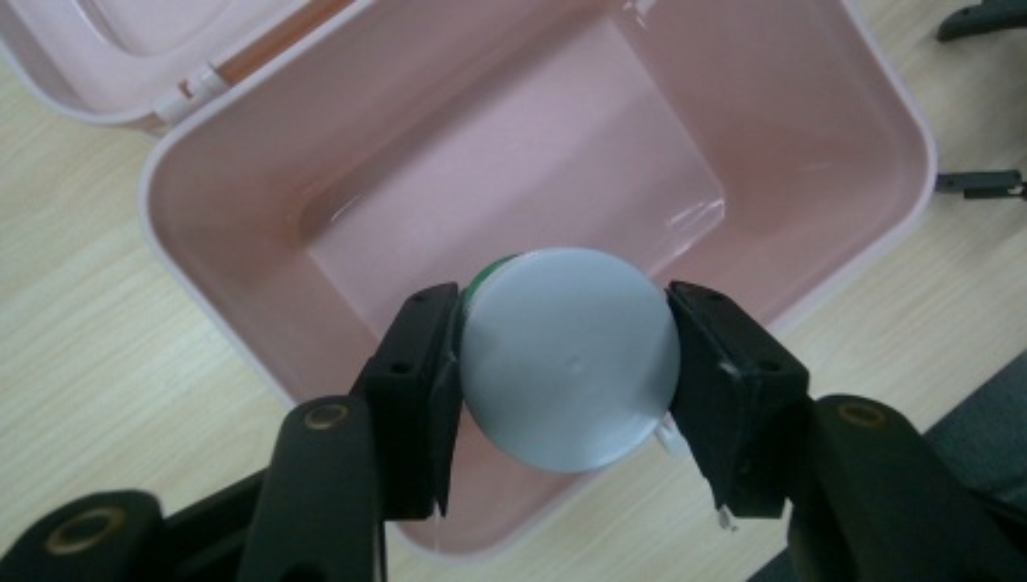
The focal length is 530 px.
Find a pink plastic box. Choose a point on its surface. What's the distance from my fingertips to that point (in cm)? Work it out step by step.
Where the fingertips would meet: pixel (561, 321), depth ≈ 11.2 cm
Pink plastic box: pixel (689, 137), depth ≈ 29.1 cm
Ahead = object depth - fingertip depth = 29.1 - 11.2 = 17.9 cm
Right of the fingertips ≈ 8.8 cm
Down from the fingertips ≈ -9.2 cm
Straight-line distance = sqrt(ahead^2 + right^2 + down^2) = sqrt(17.9^2 + 8.8^2 + (-9.2)^2) = 22.0 cm
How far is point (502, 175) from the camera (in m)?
0.281
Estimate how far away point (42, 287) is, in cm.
25.8
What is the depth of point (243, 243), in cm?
20.4
